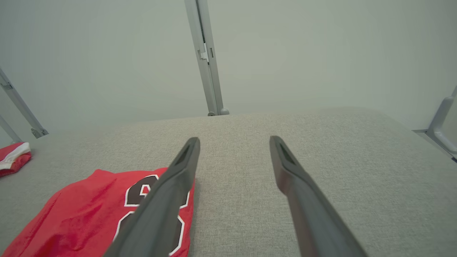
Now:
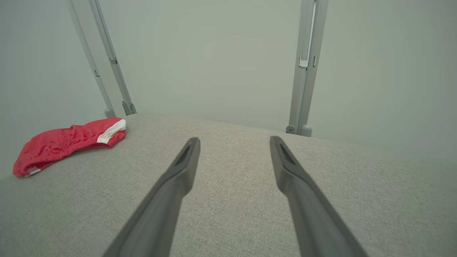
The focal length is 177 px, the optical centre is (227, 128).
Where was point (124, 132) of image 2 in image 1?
[29, 154]
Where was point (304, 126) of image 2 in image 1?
[222, 110]
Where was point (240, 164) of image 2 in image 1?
[147, 148]
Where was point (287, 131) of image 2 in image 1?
[209, 117]
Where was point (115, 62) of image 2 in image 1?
[9, 87]
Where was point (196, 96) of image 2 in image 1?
[114, 104]
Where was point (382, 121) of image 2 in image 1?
[274, 91]
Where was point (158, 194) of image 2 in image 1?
on the gripper
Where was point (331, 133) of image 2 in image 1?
[243, 110]
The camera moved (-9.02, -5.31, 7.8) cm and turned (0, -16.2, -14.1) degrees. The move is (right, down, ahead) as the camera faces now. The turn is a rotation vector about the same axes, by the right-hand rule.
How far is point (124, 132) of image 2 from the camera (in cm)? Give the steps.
Same point in image 1: (29, 154)
Lens distortion: too large to triangulate
Estimated depth ≈ 46.9 cm
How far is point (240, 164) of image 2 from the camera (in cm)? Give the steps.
Same point in image 1: (147, 148)
Lens distortion: small
Corrected for the turn = (147, 148) rotated by (0, 16.2, 14.1) degrees = (199, 134)
Parallax in x = 199 - 240 = -41 px
Pixels from centre = 199 - 227 = -28 px
Depth = (focal length · move right - pixels from centre · move ahead) / parallax = (177 · (-9.02) - (-28) · 7.8) / (-41) = (-1596.54 - (-218.4)) / (-41) = -1378.14 / (-41) = 33.6 cm
